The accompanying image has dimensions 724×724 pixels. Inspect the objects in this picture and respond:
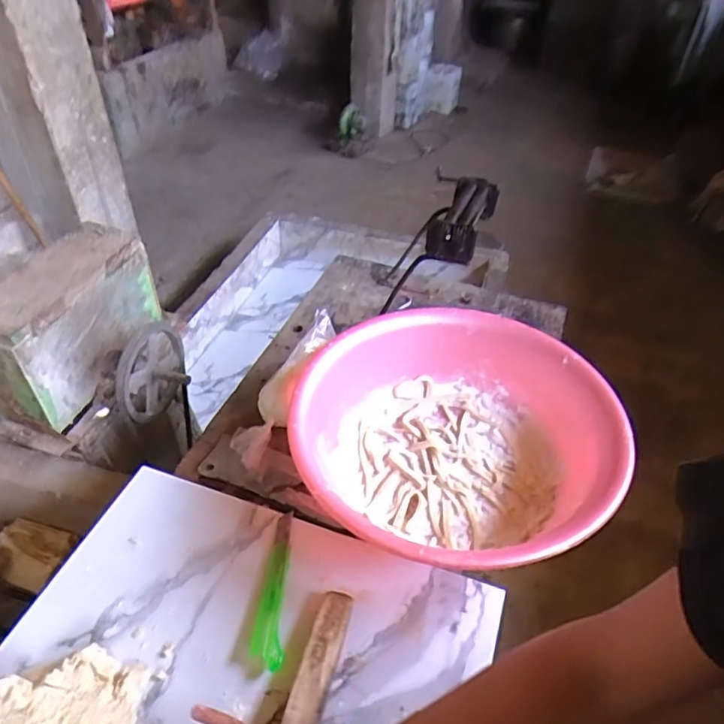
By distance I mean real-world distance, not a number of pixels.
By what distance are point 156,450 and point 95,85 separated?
1.216 meters

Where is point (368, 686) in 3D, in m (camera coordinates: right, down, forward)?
(0.007, 0.332, 0.578)

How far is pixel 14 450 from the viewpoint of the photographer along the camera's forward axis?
1.057 metres

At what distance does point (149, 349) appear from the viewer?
111.0cm

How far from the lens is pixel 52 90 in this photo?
1.602 metres

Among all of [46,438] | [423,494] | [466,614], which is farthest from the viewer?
[46,438]

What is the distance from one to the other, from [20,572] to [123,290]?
1.836 ft

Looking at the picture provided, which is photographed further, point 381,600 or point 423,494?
point 423,494

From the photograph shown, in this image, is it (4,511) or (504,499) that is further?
(4,511)

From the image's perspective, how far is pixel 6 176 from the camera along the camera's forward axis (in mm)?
1765

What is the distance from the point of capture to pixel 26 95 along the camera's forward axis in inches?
61.93

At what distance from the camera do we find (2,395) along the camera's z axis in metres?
1.002

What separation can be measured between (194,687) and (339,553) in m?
0.207

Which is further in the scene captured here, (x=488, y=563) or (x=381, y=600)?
(x=381, y=600)

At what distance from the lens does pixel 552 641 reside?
1.262ft

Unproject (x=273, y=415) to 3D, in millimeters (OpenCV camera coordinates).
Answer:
(-128, 77, 815)

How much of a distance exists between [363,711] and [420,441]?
354mm

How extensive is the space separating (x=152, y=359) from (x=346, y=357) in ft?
1.558

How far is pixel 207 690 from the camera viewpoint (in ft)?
1.897

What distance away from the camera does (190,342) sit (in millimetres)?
2150

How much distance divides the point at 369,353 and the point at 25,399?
0.606 m

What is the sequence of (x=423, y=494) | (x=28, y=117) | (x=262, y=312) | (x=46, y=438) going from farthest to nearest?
(x=262, y=312), (x=28, y=117), (x=46, y=438), (x=423, y=494)

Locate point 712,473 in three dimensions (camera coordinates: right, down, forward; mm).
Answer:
(202, 64, 326)
